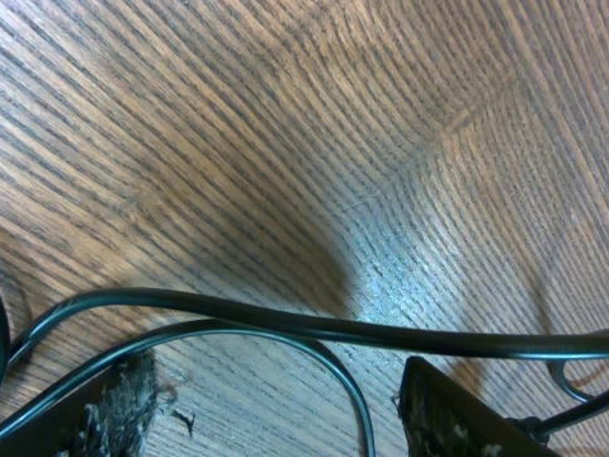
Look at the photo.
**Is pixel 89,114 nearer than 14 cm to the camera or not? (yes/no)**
yes

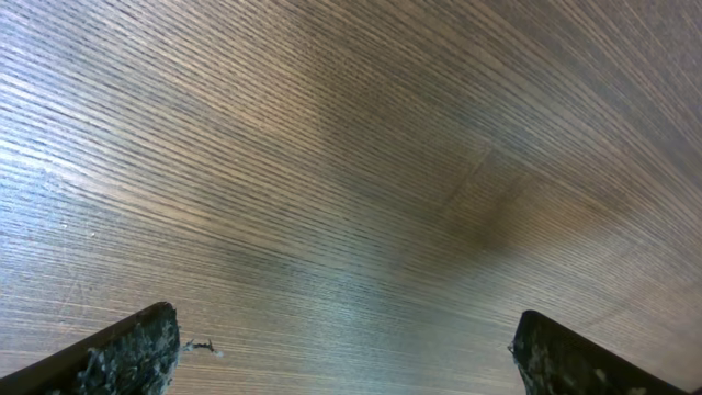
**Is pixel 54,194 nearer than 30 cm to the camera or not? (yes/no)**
yes

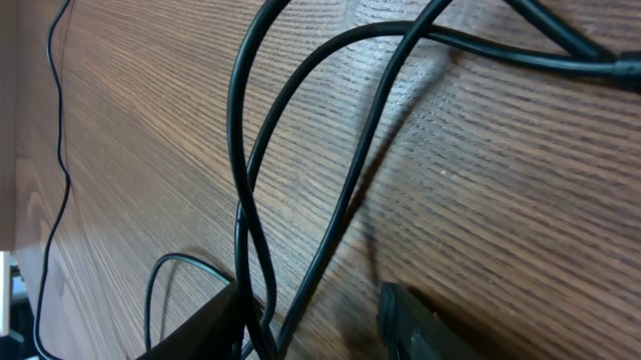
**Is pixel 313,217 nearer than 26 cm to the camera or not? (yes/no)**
yes

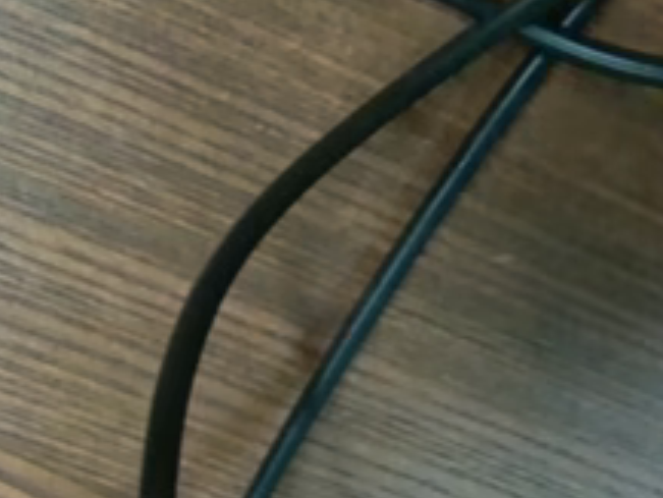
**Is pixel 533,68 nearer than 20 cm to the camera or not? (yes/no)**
yes

